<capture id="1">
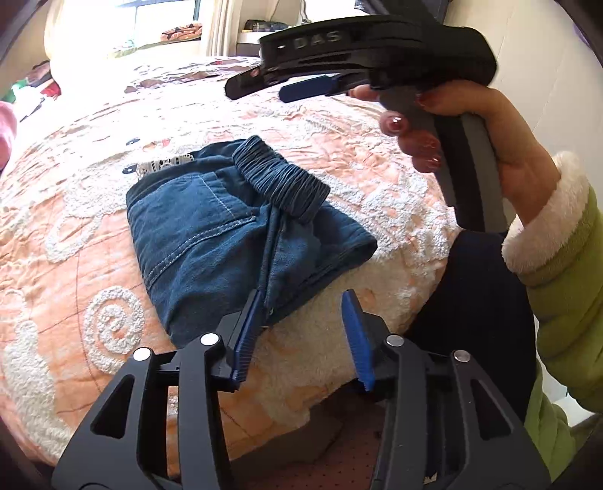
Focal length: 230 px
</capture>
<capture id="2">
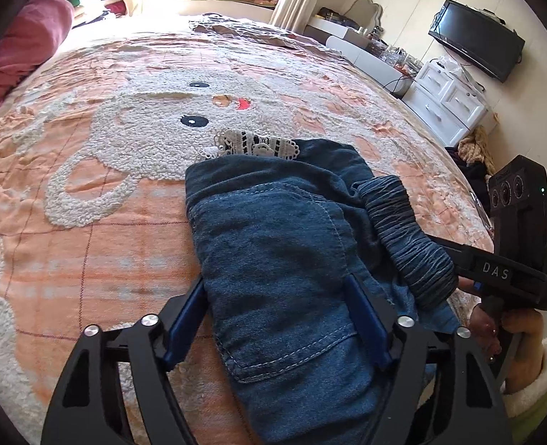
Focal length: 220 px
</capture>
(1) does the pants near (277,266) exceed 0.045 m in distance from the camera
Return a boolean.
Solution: true
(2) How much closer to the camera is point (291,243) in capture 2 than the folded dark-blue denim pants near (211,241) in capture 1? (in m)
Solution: 0.035 m
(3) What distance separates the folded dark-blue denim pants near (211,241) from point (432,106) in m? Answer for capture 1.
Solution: 0.156 m
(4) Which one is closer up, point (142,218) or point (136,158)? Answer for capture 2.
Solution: point (142,218)
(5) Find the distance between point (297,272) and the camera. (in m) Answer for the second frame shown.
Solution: 0.097 m
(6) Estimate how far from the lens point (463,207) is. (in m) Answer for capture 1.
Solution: 0.122 m
